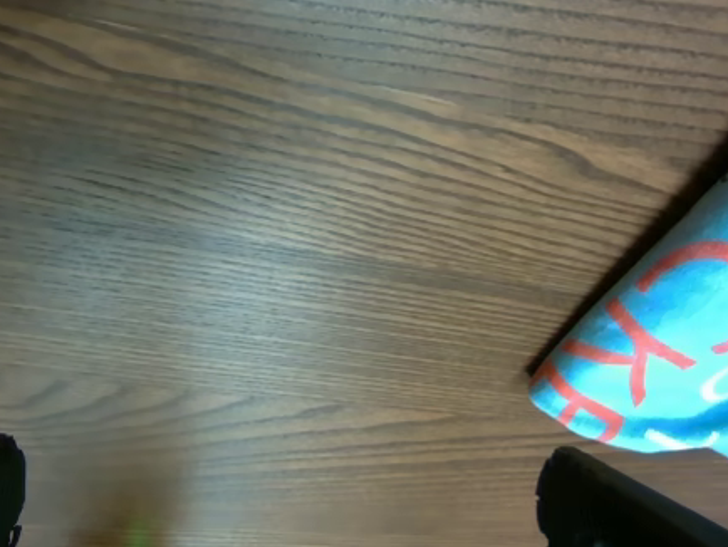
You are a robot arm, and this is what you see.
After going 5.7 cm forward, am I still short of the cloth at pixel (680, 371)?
yep
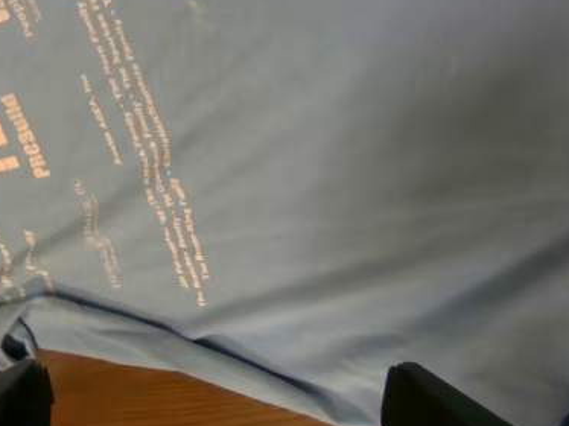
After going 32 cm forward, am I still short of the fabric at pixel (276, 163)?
nope
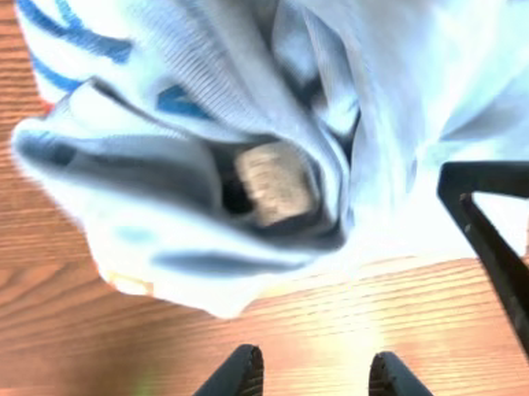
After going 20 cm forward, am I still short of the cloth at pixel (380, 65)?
nope
